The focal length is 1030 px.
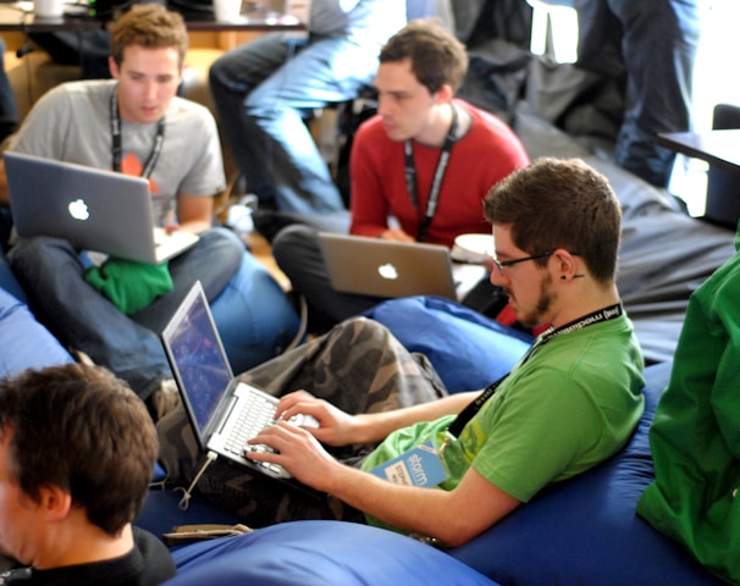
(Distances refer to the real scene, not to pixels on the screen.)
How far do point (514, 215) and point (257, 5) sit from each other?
9.84ft

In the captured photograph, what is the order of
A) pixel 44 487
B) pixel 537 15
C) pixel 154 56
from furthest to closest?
pixel 537 15, pixel 154 56, pixel 44 487

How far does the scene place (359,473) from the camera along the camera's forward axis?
5.91 feet

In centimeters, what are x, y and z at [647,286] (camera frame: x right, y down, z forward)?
(80, -2, 297)

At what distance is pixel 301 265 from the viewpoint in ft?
11.2

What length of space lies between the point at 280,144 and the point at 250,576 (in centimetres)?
313

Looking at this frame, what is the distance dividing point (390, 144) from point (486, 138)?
0.31m

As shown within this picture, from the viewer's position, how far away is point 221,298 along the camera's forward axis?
3100mm

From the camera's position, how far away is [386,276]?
2.98 meters

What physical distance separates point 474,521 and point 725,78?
9.80 feet

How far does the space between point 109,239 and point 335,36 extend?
1.88m

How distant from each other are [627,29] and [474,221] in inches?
58.0

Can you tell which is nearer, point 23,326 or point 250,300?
point 23,326

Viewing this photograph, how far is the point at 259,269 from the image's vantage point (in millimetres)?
3275

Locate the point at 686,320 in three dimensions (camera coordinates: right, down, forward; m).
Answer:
(0.47, 0.04, 1.54)

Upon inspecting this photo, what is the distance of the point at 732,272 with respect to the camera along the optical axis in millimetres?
1463

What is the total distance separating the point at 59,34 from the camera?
14.5ft

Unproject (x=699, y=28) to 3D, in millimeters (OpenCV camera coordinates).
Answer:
(1256, -1009, 3941)

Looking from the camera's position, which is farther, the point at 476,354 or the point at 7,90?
the point at 7,90

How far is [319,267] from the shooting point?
3371 mm

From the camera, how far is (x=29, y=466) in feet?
4.25

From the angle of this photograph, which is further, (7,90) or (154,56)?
(7,90)

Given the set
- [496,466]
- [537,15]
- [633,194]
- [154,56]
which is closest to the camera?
[496,466]
